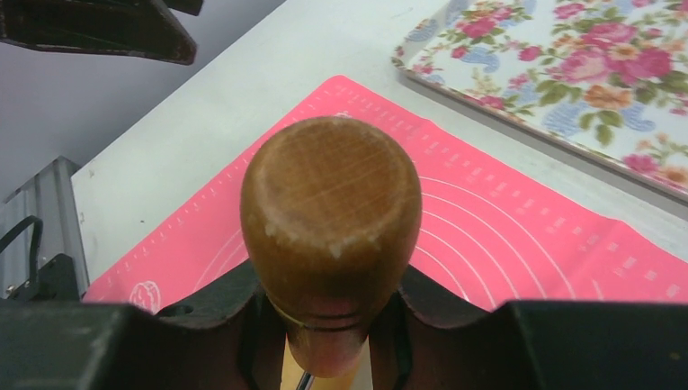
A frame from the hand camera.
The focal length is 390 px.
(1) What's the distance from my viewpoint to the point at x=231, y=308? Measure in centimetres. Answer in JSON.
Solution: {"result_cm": 7.4}
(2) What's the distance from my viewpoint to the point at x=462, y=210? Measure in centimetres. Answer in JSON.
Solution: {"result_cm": 24.1}
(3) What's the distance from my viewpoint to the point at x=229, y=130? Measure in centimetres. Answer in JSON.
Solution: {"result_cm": 39.0}
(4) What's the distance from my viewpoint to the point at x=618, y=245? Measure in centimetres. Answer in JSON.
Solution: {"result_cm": 19.7}
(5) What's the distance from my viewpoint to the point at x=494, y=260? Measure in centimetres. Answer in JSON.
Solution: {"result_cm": 21.7}
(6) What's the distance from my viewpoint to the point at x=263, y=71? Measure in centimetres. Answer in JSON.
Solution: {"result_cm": 42.7}
